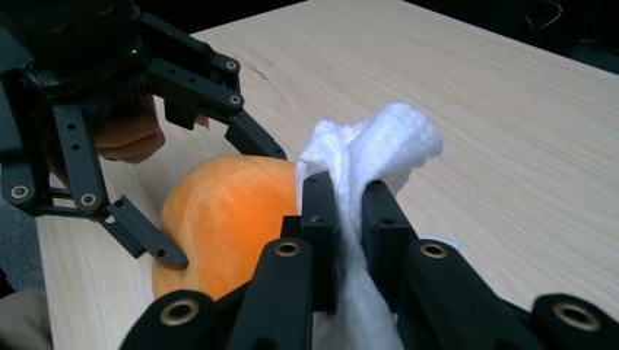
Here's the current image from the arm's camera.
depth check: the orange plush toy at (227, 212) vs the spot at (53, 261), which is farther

The spot at (53, 261).

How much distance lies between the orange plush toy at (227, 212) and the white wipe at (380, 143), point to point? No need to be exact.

Around 6cm.

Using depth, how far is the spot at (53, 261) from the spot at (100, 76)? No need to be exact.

Around 17cm.

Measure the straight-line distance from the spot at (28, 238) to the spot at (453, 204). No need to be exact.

Around 132cm.

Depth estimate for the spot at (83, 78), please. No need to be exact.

Around 14cm.

